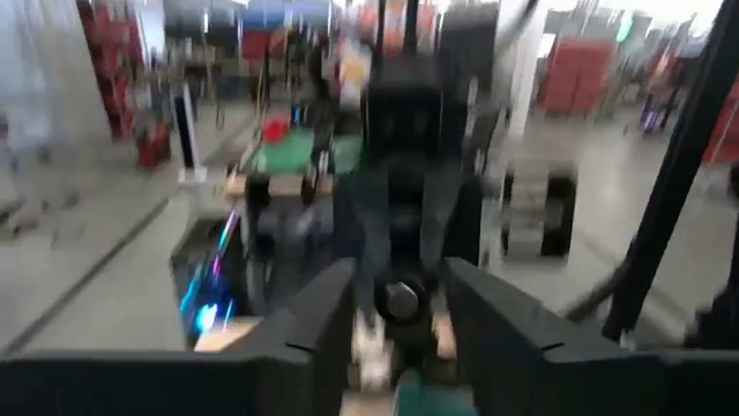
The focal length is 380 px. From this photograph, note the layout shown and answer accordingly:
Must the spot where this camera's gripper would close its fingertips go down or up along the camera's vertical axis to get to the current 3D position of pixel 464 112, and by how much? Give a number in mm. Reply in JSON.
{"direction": "up", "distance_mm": 76}

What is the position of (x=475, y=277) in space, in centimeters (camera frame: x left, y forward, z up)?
(-2.5, 9.0, -1.6)

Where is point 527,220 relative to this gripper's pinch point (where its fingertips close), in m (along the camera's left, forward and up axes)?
(-0.082, 0.113, 0.014)

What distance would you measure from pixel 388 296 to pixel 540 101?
5.943 m

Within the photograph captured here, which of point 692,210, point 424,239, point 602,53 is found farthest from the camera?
point 602,53

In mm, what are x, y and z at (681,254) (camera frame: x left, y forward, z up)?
(-2369, 2828, -335)

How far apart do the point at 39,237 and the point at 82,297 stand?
1056mm

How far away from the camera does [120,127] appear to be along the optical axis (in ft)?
13.503

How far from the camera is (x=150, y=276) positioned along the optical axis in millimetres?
2425

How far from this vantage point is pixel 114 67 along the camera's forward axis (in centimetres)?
391.4

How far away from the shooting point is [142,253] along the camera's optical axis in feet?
8.789

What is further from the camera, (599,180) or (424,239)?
(599,180)

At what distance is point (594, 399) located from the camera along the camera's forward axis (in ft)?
0.147

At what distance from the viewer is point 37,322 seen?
6.581 feet

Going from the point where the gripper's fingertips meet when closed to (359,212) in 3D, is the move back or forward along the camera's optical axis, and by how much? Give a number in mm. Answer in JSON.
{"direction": "forward", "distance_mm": 73}

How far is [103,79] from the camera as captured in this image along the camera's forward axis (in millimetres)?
3882

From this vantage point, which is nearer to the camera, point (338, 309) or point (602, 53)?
point (338, 309)

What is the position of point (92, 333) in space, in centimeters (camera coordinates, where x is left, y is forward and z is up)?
(146.8, 194.7, -64.4)

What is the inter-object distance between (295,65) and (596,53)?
4023mm

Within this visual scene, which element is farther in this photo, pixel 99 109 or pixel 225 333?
pixel 99 109

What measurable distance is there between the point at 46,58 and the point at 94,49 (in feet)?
1.317

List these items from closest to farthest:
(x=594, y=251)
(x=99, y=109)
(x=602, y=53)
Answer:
(x=594, y=251) → (x=99, y=109) → (x=602, y=53)

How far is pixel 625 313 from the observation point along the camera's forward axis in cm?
62.0

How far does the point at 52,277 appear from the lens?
7.772ft

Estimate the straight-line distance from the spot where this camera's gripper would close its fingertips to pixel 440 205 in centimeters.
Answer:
7.5

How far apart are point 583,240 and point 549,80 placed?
309.1 cm

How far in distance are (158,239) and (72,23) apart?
8.071 feet
